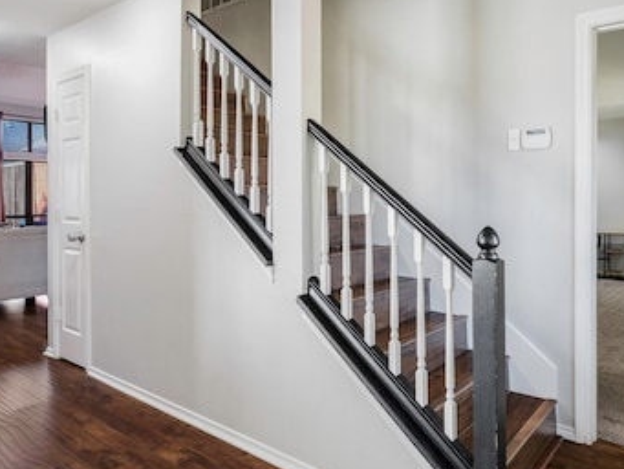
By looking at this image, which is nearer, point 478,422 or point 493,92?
point 478,422

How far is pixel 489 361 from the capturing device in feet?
5.43

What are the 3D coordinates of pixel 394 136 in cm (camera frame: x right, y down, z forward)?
(52, -60, 309)

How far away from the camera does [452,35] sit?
277cm

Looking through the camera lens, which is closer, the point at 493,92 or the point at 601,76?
the point at 493,92

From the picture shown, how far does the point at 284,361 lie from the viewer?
2.34 m

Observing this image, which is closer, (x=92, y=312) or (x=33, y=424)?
(x=33, y=424)

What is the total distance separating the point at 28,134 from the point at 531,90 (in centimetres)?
983

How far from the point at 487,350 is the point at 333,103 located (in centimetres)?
224

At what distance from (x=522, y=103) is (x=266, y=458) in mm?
2109

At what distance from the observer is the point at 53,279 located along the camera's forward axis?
13.7ft

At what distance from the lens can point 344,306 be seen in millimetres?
2140

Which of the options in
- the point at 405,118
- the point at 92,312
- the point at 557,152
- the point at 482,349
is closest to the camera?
the point at 482,349

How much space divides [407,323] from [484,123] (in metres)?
1.13

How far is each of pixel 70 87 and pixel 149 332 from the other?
6.31ft

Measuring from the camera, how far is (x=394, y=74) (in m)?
3.06

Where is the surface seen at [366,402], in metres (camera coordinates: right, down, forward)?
(0.22, 0.63, 2.00)

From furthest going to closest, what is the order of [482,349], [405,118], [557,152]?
[405,118]
[557,152]
[482,349]

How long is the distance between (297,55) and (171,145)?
3.66ft

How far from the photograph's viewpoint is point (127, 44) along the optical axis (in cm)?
332

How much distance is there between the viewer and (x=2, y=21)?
383 centimetres

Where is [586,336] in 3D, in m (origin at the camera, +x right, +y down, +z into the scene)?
(1.31, 0.48, 2.33)

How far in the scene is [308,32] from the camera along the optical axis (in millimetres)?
2164
